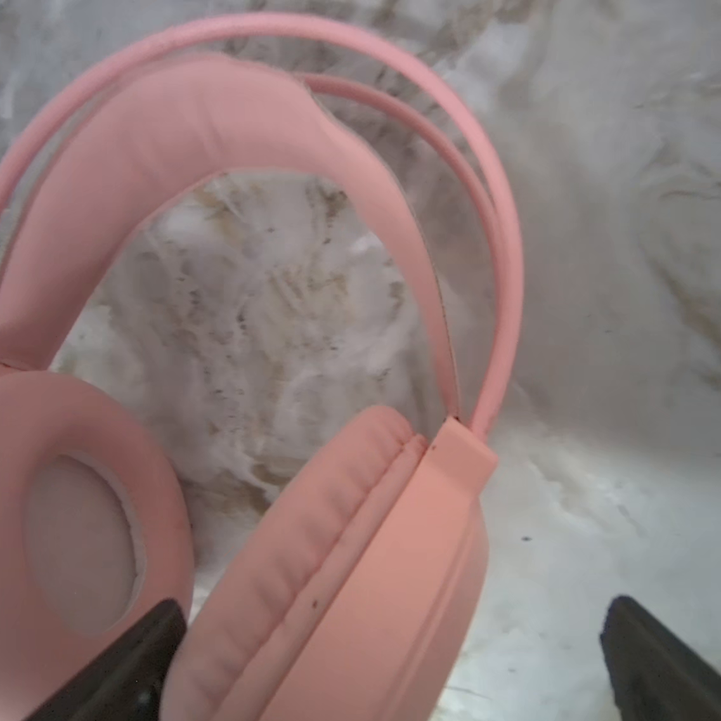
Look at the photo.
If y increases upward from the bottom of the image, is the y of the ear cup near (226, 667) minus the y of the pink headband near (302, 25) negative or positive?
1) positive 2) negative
2
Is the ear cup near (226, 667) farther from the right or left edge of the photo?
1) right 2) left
1
